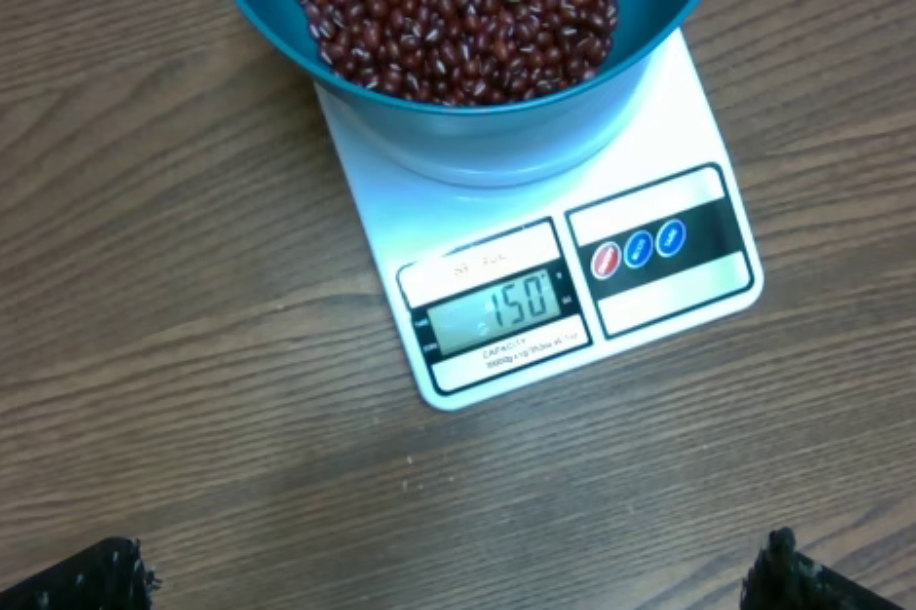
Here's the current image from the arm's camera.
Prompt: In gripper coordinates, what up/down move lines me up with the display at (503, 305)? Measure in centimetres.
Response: For the arm to point straight at the display at (503, 305), its up/down shift in gripper coordinates is 2.5 centimetres down.

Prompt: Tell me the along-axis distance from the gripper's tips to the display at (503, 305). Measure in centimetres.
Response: Something like 17.3 centimetres.

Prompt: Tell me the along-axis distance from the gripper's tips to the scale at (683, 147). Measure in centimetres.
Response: Something like 20.1 centimetres.

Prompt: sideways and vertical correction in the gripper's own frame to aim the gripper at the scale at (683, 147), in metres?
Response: Aligning the claw with the scale at (683, 147) in the gripper's own frame takes 0.094 metres to the right and 0.034 metres up.

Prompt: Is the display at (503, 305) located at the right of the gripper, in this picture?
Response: Yes

